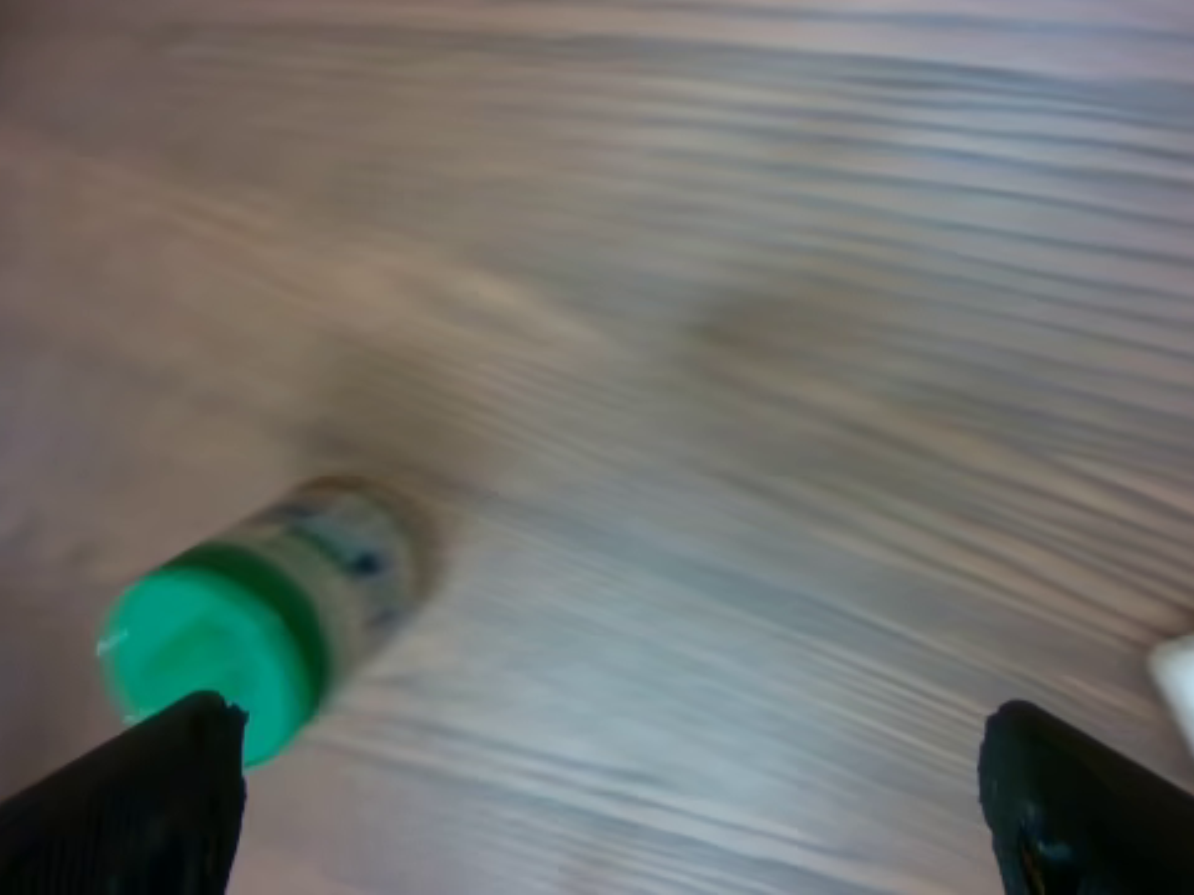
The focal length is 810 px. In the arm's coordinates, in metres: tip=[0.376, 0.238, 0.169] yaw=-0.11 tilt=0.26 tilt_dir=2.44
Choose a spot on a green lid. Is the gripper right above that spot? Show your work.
Green lid: at (198, 636)
Going straight down, the gripper lands at: (754, 403)
Error right in the picture ≈ -0.148 m
Error up in the picture ≈ -0.057 m
Picture right, in the arm's axes = (cos(yaw), sin(yaw)) = (cos(-0.11), sin(-0.11)) = (0.994, -0.110)
Picture up, in the arm's axes = (-sin(yaw), cos(yaw)) = (0.110, 0.994)
Move = error right * picture right + error up * picture up = -0.148 * (0.994, -0.110) + (-0.057) * (0.110, 0.994) = (-0.153, -0.040) m
Goal = tip + move = (0.376, 0.238) + (-0.153, -0.040) = (0.223, 0.198) m
Length of the move = sqrt((-0.153)^2 + (-0.040)^2) = 0.158 m
Lined up (within 0.02 m)? 0.158 >= 0.02, so no
